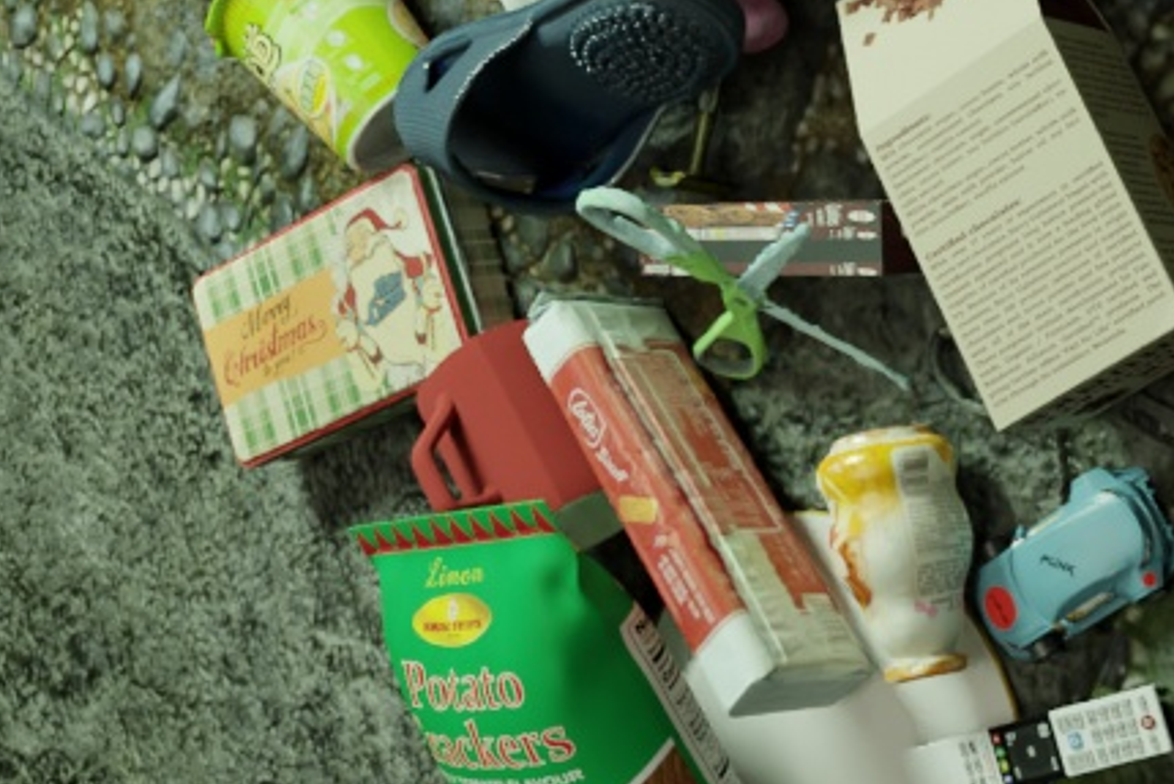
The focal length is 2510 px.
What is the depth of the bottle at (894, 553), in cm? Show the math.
Edges: (875, 429), (935, 676)
Actual size ≈ 11.1 cm
Apparent size = √((935 − 875)² + (676 − 429)²) = 254 px
Depth = focal length × actual size ÷ apparent size = 2510 × 11.1 ÷ 254 = 109.7 cm
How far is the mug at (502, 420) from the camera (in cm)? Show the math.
Edges: (486, 329), (588, 548)
Actual size ≈ 11.7 cm
Apparent size = √((588 − 486)² + (548 − 329)²) = 242 px
Depth = focal length × actual size ÷ apparent size = 2510 × 11.7 ÷ 242 = 121.4 cm
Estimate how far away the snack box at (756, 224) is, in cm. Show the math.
Edges: (664, 207), (916, 263)
Actual size ≈ 11.7 cm
Apparent size = √((916 − 664)² + (263 − 207)²) = 258 px
Depth = focal length × actual size ÷ apparent size = 2510 × 11.7 ÷ 258 = 113.8 cm
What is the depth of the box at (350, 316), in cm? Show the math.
Edges: (212, 383), (492, 235)
Actual size ≈ 16.9 cm
Apparent size = √((492 − 212)² + (383 − 235)²) = 317 px
Depth = focal length × actual size ÷ apparent size = 2510 × 16.9 ÷ 317 = 133.8 cm
